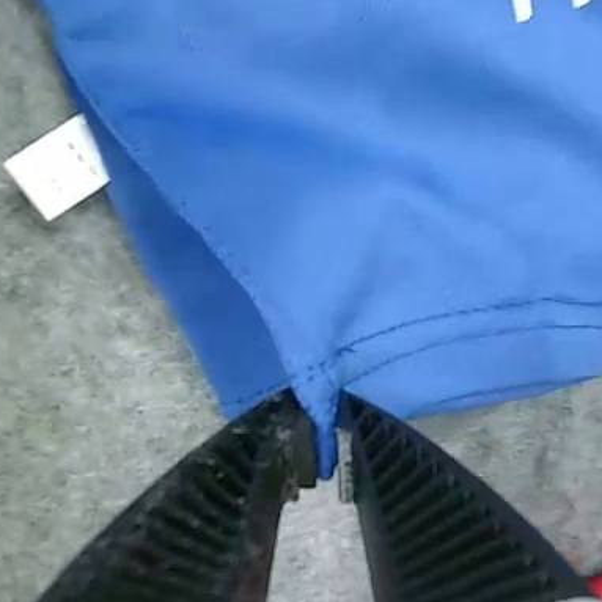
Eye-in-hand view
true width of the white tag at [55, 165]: 1.7 cm
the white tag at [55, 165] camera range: 14.2 cm
